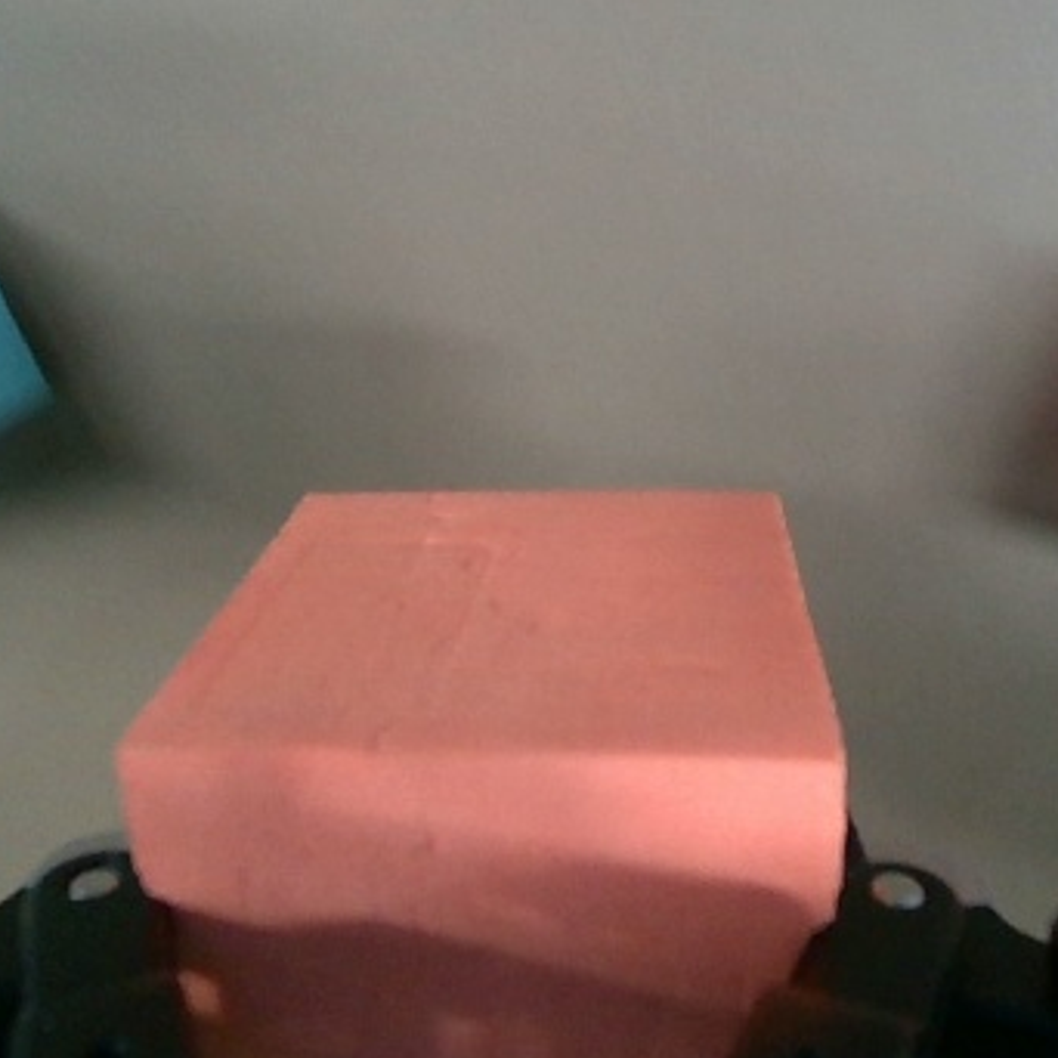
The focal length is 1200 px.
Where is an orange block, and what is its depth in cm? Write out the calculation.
Position in the image: (487, 790)
Edges: (122, 788), (842, 788)
Size in pixels = 842 - 122 = 720 px
True size ≈ 6.3 cm
Distance from the camera = focal length * true size / size in pixels = 1200 * 6.3 / 720 = 10.5 cm
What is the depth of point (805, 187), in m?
0.263
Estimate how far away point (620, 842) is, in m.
0.105
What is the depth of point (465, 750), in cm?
10.4
